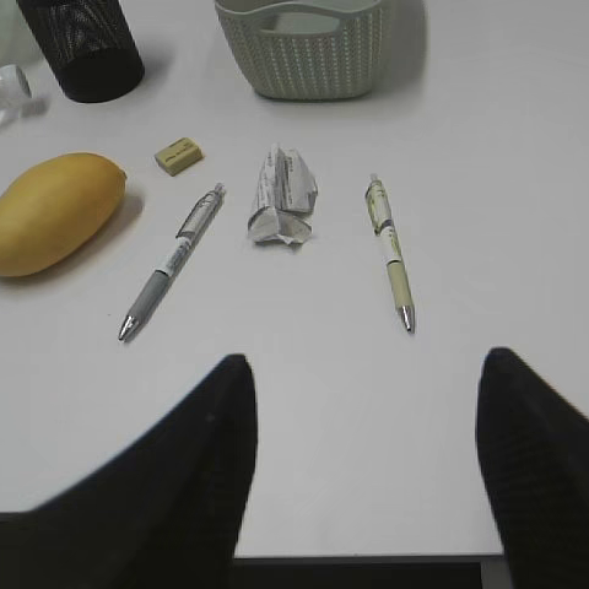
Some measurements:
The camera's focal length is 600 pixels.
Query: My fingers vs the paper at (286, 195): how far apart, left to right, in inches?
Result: left by 2.1 in
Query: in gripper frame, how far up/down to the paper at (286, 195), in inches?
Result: down by 2.3 in
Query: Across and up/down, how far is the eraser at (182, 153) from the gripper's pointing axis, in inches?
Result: left by 5.7 in, then down by 1.7 in
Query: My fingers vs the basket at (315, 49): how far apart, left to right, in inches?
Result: left by 1.3 in
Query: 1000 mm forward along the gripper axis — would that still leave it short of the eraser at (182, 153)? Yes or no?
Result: no
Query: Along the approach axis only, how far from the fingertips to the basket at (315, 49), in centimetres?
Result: about 41.8 cm
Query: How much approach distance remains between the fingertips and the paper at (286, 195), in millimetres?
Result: about 328 mm
